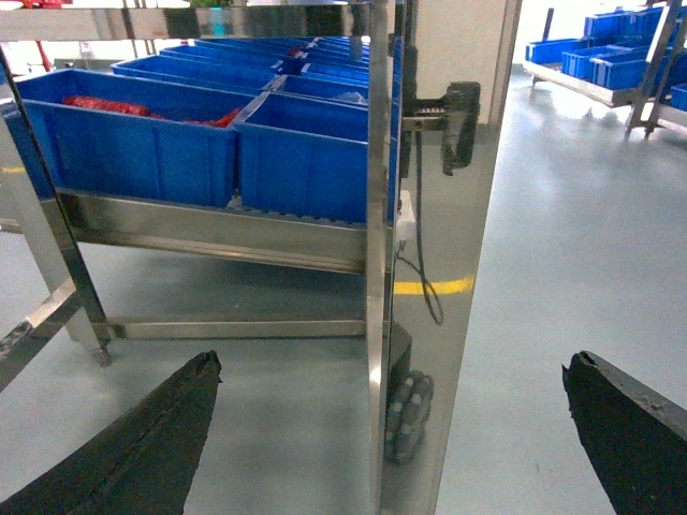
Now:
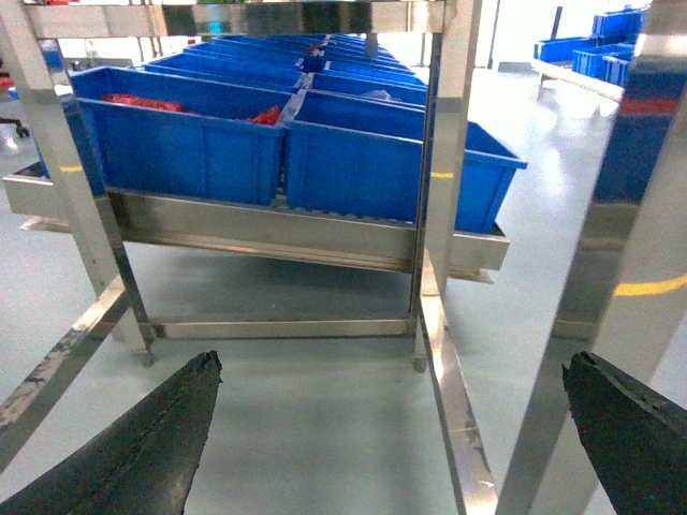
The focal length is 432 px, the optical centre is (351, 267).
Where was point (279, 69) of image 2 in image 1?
[254, 71]
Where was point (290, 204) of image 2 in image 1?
[245, 205]
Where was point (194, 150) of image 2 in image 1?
[147, 152]
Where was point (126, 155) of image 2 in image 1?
[79, 156]
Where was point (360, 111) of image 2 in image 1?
[326, 113]
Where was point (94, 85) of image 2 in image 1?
[53, 88]
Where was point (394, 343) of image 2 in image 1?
[350, 344]
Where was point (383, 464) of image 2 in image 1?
[326, 464]
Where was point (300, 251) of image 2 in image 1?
[254, 252]
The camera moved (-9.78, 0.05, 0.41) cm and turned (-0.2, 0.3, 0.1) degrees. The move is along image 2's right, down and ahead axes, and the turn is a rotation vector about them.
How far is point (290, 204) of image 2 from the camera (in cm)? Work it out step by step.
Match in image 1: (245, 205)
Lens distortion: small
Corrected for the turn = (245, 205) rotated by (0.2, -0.3, -0.1) degrees = (242, 204)
Disparity in x = 242 − 290 = -48 px
Pixels from centre = 242 − 351 = -109 px
Depth = (focal length × move right − pixels from centre × move ahead) ÷ disparity = (432 × (-9.78) − (-109) × 0.41) ÷ (-48) = (-4224.96 − (-44.69)) ÷ (-48) = -4180.27 ÷ (-48) = 87.1 cm
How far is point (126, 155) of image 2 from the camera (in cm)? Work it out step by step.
Match in image 1: (79, 156)
Lens distortion: small
Corrected for the turn = (79, 156) rotated by (0.2, -0.3, -0.1) degrees = (75, 154)
Disparity in x = 75 − 126 = -51 px
Pixels from centre = 75 − 351 = -276 px
Depth = (focal length × move right − pixels from centre × move ahead) ÷ disparity = (432 × (-9.78) − (-276) × 0.41) ÷ (-51) = (-4224.96 − (-113.16)) ÷ (-51) = -4111.8 ÷ (-51) = 80.6 cm
